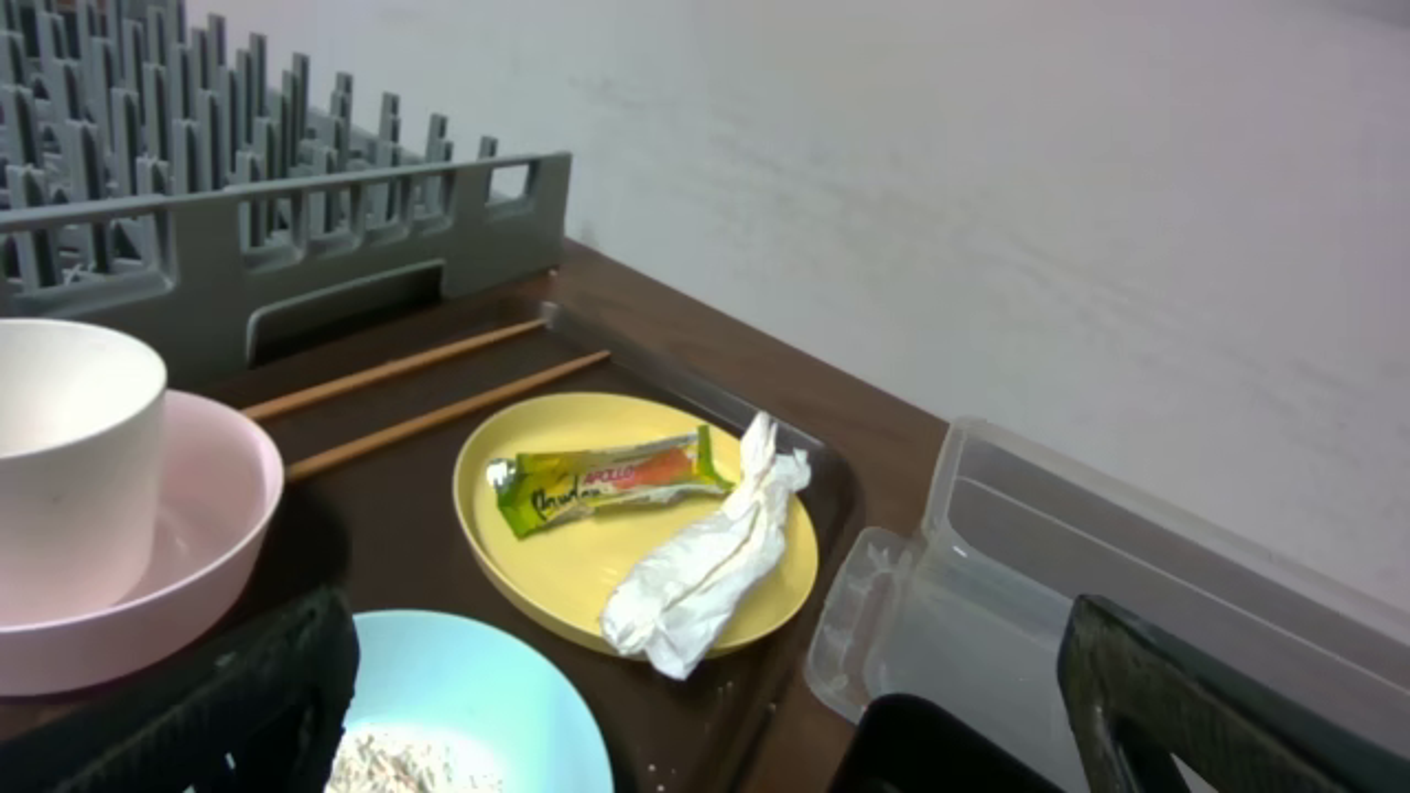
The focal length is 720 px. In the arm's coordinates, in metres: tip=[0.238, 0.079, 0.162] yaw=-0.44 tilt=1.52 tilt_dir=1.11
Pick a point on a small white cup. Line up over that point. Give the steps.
Small white cup: at (80, 373)
Going straight down, the gripper lands: below the picture
Error right in the picture ≈ -0.195 m
Error up in the picture ≈ 0.146 m
Picture right, in the arm's axes = (cos(yaw), sin(yaw)) = (cos(-0.44), sin(-0.44)) = (0.905, -0.426)
Picture up, in the arm's axes = (-sin(yaw), cos(yaw)) = (0.426, 0.905)
Move = error right · picture right + error up · picture up = -0.195 · (0.905, -0.426) + 0.146 · (0.426, 0.905) = (-0.114, 0.215) m
Goal = tip + move = (0.238, 0.079) + (-0.114, 0.215) = (0.124, 0.294) m
Distance to move = √((-0.114)² + 0.215²) = 0.243 m
Already lined up (within 0.02 m)? 0.243 ≥ 0.02, so no
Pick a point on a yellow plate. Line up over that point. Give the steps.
Yellow plate: at (556, 571)
Going straight down, the gripper lands: below the picture
Error right in the picture ≈ -0.025 m
Error up in the picture ≈ 0.185 m
Picture right, in the arm's axes = (cos(yaw), sin(yaw)) = (cos(-0.44), sin(-0.44)) = (0.905, -0.426)
Picture up, in the arm's axes = (-sin(yaw), cos(yaw)) = (0.426, 0.905)
Move = error right · picture right + error up · picture up = -0.025 · (0.905, -0.426) + 0.185 · (0.426, 0.905) = (0.056, 0.178) m
Goal = tip + move = (0.238, 0.079) + (0.056, 0.178) = (0.294, 0.257) m
Distance to move = √(0.056² + 0.178²) = 0.187 m
Already lined up (within 0.02 m)? 0.187 ≥ 0.02, so no
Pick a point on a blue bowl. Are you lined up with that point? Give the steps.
Blue bowl: at (452, 679)
Going straight down, the gripper lands: below the picture
Error right in the picture ≈ -0.050 m
Error up in the picture ≈ 0.100 m
Picture right, in the arm's axes = (cos(yaw), sin(yaw)) = (cos(-0.44), sin(-0.44)) = (0.905, -0.426)
Picture up, in the arm's axes = (-sin(yaw), cos(yaw)) = (0.426, 0.905)
Move = error right · picture right + error up · picture up = -0.050 · (0.905, -0.426) + 0.100 · (0.426, 0.905) = (-0.003, 0.112) m
Goal = tip + move = (0.238, 0.079) + (-0.003, 0.112) = (0.235, 0.191) m
Distance to move = √((-0.003)² + 0.112²) = 0.112 m
Lined up (within 0.02 m)? 0.112 ≥ 0.02, so no
